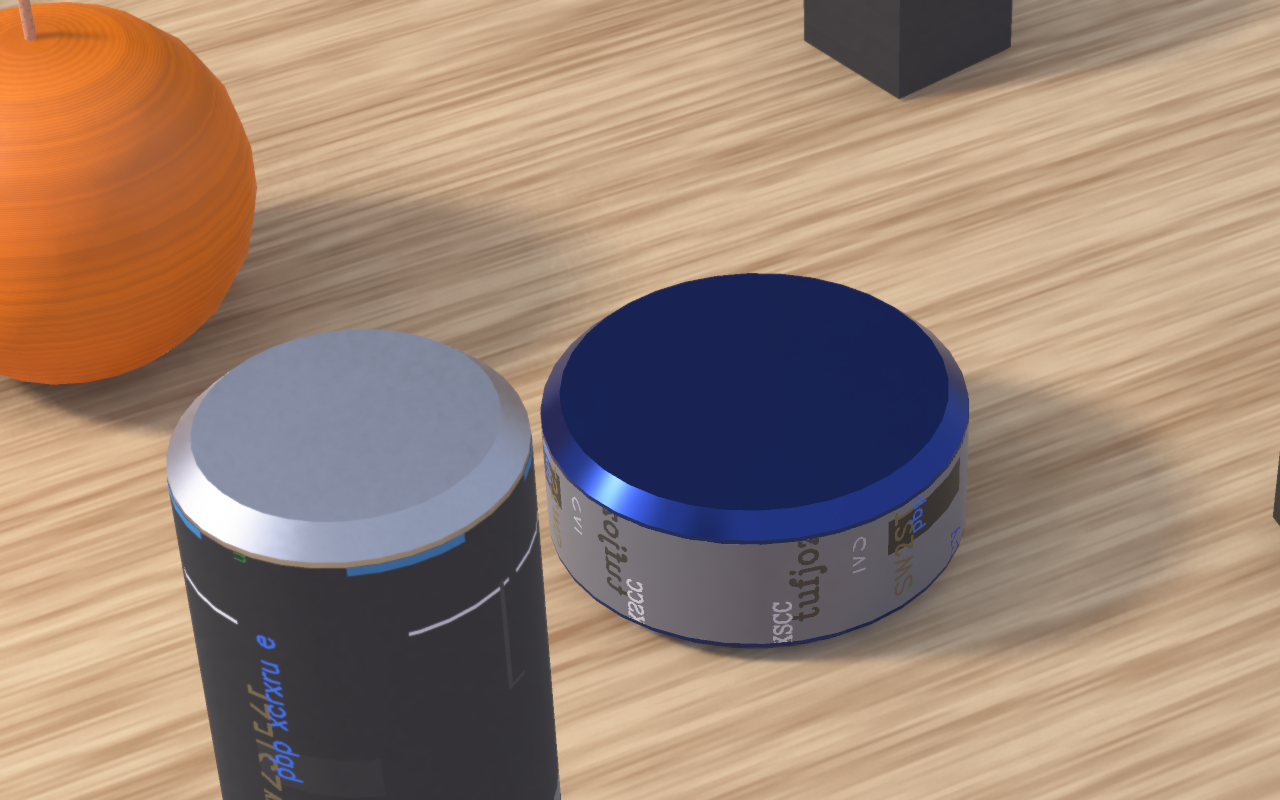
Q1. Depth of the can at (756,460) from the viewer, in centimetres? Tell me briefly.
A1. The depth of the can at (756,460) is 59.4 cm.

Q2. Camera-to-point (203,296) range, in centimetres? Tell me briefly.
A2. The camera is separated from point (203,296) by 65.8 cm.

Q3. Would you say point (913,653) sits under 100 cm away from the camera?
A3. yes

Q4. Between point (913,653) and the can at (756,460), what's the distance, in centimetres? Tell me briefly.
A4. Going straight from point (913,653) to the can at (756,460) covers 4.9 cm.

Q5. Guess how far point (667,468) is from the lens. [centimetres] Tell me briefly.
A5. The depth of point (667,468) is 59.3 cm.

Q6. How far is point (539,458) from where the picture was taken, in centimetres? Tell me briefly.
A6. In camera coordinates, point (539,458) has a depth of 65.4 cm.

